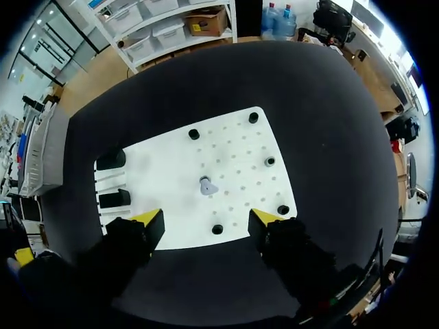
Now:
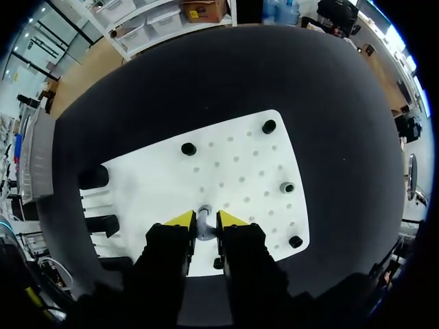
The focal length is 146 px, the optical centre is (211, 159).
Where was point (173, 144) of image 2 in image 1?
[181, 132]
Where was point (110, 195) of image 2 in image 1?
[125, 175]
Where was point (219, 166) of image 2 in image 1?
[216, 147]
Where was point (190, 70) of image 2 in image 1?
[195, 79]
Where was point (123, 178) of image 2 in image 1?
[139, 160]
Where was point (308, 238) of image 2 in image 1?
[294, 208]
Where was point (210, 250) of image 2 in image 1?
[210, 216]
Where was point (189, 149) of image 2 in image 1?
[194, 134]
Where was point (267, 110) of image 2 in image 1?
[253, 107]
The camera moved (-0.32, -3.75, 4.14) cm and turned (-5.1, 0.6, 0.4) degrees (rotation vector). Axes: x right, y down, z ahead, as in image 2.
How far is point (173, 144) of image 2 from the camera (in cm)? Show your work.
Match in image 1: (181, 132)
Lens distortion: small
Corrected for the turn = (181, 132) rotated by (5.1, -0.6, -0.4) degrees = (179, 118)
Parallax in y = 118 - 144 = -26 px
Pixels from centre = 118 - 159 = -41 px
Depth = (focal length × move down - pixels from centre × move ahead) / parallax = (146 × (-3.75) - (-41) × 4.14) / (-26) = (-547.5 - (-169.74)) / (-26) = -377.76 / (-26) = 14.5 cm
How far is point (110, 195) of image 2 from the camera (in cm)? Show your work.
Match in image 1: (125, 175)
Lens distortion: too large to triangulate
Depth ≈ 14.7 cm
